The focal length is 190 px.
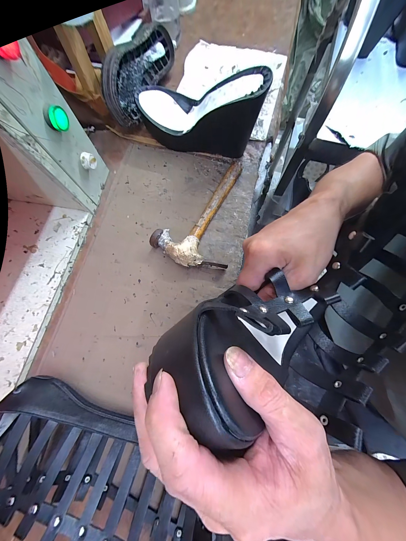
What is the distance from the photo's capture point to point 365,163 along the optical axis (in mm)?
262

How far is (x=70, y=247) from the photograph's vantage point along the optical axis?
0.354 m

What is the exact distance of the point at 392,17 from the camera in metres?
0.369

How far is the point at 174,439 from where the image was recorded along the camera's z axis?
0.083 meters

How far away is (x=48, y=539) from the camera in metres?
0.194

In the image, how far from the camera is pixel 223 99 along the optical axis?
1.008ft

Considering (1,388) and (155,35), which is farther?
(155,35)

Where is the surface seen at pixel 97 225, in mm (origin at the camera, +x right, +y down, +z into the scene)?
(-208, -88, 375)

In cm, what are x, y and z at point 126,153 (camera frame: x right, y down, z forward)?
(-16.9, -25.9, 42.4)

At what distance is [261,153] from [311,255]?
34.8 cm

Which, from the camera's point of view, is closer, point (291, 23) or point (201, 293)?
point (201, 293)

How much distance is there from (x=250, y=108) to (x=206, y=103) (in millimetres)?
94

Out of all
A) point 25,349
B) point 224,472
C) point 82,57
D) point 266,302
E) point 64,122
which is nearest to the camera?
point 224,472

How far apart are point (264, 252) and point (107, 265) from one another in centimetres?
29.8

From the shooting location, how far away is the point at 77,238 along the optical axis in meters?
0.360

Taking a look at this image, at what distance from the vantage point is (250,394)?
0.106 m

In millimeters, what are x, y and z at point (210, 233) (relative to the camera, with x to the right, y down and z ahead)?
(14, -69, 362)

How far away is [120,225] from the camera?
37.4cm

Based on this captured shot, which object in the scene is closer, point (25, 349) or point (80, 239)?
point (25, 349)

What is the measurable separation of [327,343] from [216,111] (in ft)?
1.202

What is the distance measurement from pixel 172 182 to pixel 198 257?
0.186 meters

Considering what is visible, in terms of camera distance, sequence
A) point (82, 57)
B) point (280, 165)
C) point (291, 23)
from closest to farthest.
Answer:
point (82, 57) → point (291, 23) → point (280, 165)
